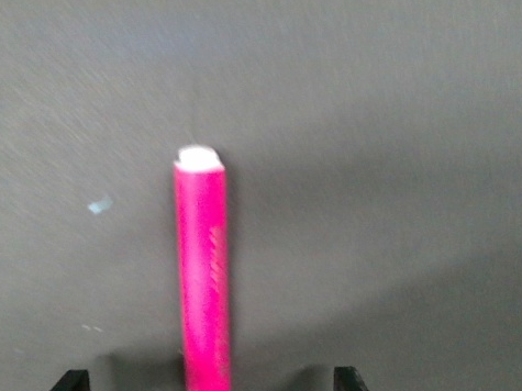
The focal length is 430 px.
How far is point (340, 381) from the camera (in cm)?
14.2
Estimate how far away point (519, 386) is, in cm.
16.3
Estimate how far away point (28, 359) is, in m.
0.159
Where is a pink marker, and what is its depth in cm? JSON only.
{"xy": [199, 170], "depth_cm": 13.5}
